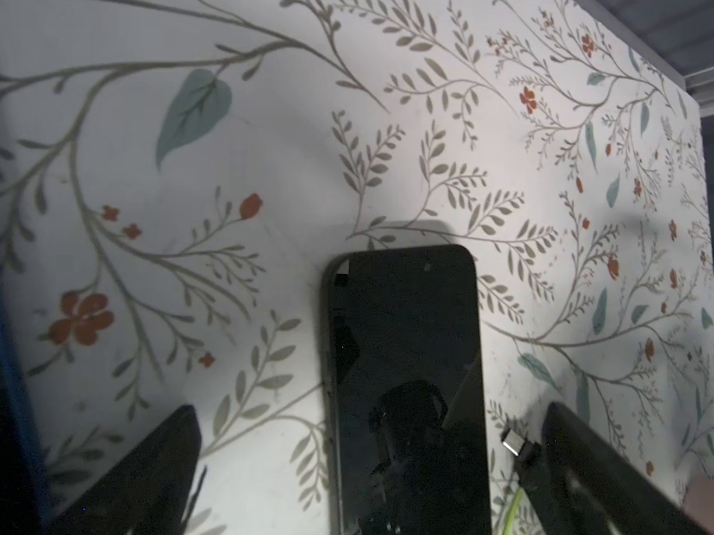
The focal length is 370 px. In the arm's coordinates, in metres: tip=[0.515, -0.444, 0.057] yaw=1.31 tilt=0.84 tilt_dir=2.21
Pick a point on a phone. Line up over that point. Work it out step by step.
Phone: at (406, 381)
Where the gripper would land: (311, 389)
Offset right in the image ≈ 0.035 m
Offset up in the image ≈ -0.001 m
Image right, in the arm's axes = (cos(yaw), sin(yaw)) = (cos(1.31), sin(1.31)) = (0.258, 0.966)
Image up, in the arm's axes = (-sin(yaw), cos(yaw)) = (-0.966, 0.258)
Move = offset right × image right + offset up × image up = 0.035 × (0.258, 0.966) + (-0.001) × (-0.966, 0.258) = (0.010, 0.034) m
New position = tip + move = (0.515, -0.444) + (0.010, 0.034) = (0.525, -0.410) m
Length of the move = √(0.010² + 0.034²) = 0.035 m
Lined up to begin with (within 0.02 m)? 0.035 ≥ 0.02, so no
